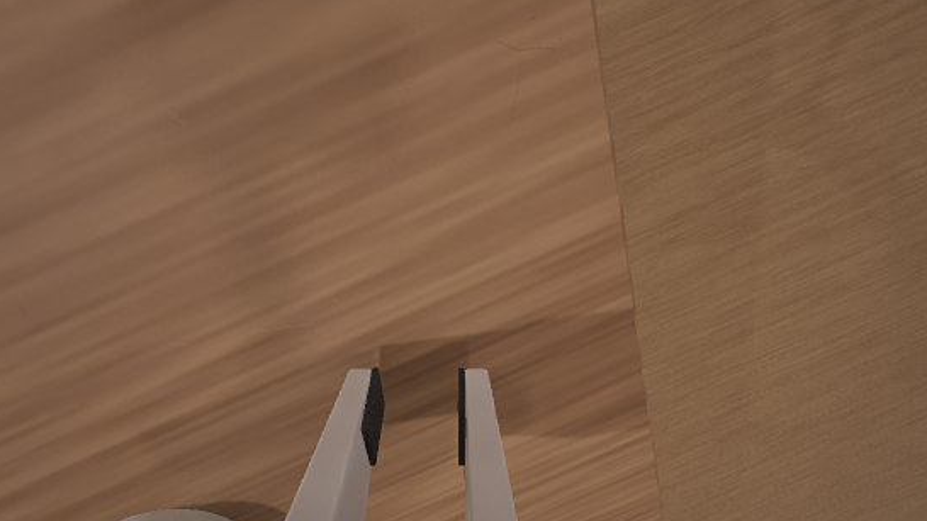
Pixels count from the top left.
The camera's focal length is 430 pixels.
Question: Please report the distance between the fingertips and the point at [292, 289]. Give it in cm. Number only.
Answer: 4.4

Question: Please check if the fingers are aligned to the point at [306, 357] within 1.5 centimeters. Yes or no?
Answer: no

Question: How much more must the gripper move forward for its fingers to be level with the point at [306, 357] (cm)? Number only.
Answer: 0.5

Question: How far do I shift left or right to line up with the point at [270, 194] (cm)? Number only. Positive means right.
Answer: -3.3

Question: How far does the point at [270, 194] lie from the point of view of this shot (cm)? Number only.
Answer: 9.8

